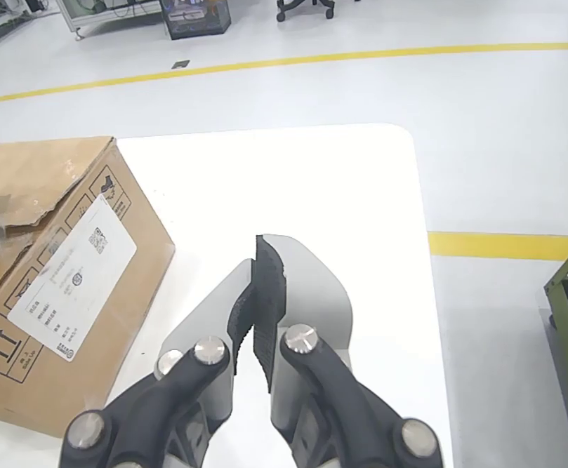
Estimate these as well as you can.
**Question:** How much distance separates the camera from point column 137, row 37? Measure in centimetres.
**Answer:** Looks like 292 centimeters.

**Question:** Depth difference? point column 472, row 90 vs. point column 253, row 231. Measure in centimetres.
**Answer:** Around 128 centimeters, I think.

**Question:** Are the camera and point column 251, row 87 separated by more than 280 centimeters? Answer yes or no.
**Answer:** No.

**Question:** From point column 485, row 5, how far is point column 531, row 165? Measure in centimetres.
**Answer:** Estimated: 178 centimeters.

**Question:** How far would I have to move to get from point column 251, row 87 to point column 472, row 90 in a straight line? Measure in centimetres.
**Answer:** Straight line: 117 centimeters.

